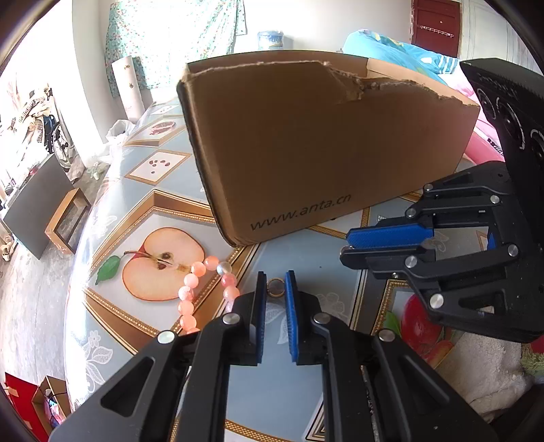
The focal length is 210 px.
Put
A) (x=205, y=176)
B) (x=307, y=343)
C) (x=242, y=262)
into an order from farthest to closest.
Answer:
1. (x=242, y=262)
2. (x=205, y=176)
3. (x=307, y=343)

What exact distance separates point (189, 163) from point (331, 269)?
19.1 centimetres

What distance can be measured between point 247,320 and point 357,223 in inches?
4.68

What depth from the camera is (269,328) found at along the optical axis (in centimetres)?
11.2

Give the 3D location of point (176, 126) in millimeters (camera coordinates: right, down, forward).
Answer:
(-166, -177, 303)

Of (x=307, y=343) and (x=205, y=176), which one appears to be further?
(x=205, y=176)

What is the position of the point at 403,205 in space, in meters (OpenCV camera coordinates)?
(0.126, -0.023, 0.171)

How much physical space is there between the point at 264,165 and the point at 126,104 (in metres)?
2.069

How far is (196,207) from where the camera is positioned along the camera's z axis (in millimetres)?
175

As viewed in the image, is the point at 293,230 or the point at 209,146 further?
the point at 293,230

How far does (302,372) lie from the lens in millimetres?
94

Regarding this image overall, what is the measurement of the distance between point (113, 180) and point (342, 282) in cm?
28.9

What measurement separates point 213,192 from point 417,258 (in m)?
0.113

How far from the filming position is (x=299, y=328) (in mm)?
75

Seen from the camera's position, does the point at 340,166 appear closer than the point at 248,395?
No

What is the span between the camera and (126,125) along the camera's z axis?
4.251ft

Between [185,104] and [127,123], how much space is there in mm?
1925

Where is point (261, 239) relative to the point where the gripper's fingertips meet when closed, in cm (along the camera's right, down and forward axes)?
(-0.7, -2.8, 1.6)

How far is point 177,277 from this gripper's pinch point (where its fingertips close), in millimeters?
66

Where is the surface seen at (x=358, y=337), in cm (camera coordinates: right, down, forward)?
(3.5, 4.3, 7.0)

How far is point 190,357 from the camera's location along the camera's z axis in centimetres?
6.4

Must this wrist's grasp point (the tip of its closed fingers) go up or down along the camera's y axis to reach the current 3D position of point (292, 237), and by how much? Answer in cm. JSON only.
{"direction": "up", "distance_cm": 2.9}

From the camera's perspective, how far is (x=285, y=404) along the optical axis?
3.24 inches

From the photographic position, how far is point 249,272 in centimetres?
13.6

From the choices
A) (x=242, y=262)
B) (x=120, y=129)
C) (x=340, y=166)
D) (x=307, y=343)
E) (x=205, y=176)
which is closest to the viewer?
(x=307, y=343)

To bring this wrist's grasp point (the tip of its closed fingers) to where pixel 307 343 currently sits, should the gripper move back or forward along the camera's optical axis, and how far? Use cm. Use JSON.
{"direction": "back", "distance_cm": 6.0}

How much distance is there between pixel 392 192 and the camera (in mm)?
166
